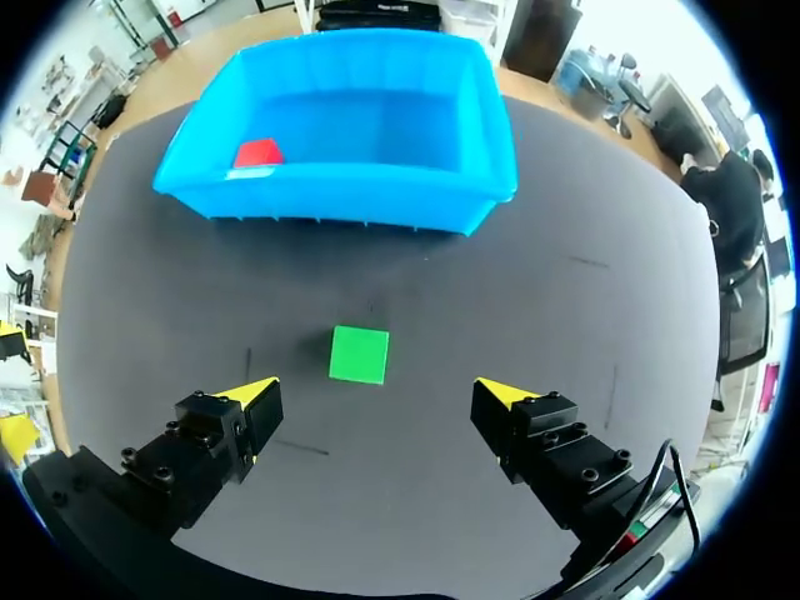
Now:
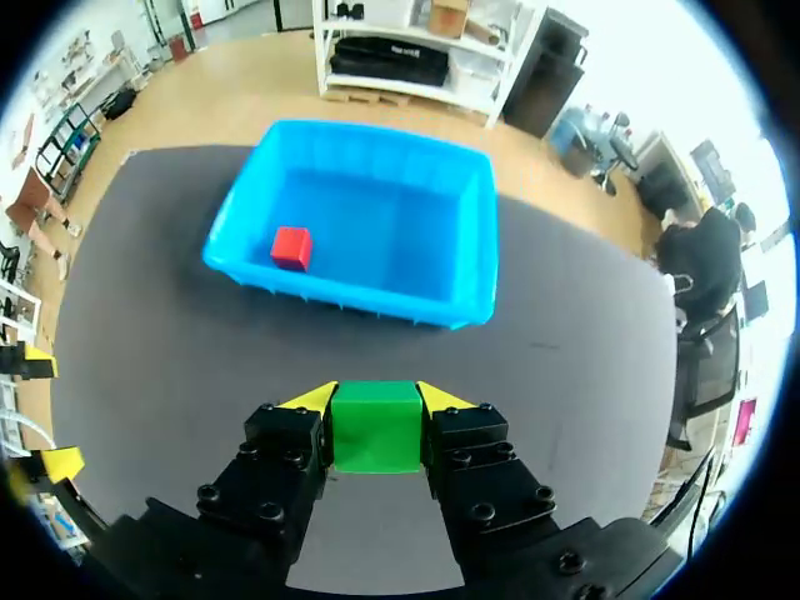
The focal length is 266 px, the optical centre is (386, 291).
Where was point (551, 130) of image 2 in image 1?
[557, 73]
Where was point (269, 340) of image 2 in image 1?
[240, 275]
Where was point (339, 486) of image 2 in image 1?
[333, 457]
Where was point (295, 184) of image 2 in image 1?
[266, 109]
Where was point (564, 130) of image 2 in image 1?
[570, 72]
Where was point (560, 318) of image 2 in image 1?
[598, 229]
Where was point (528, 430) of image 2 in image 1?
[575, 372]
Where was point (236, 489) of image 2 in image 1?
on the gripper
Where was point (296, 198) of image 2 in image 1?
[270, 122]
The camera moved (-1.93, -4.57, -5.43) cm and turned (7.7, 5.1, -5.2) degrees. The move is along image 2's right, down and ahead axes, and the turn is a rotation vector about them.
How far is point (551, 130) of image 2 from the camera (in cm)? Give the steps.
Match in image 1: (557, 73)
Lens distortion: too large to triangulate
Depth by eye ≈ 134.9 cm
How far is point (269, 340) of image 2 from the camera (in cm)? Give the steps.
Match in image 1: (240, 275)
Lens distortion: too large to triangulate
Depth by eye ≈ 22.9 cm
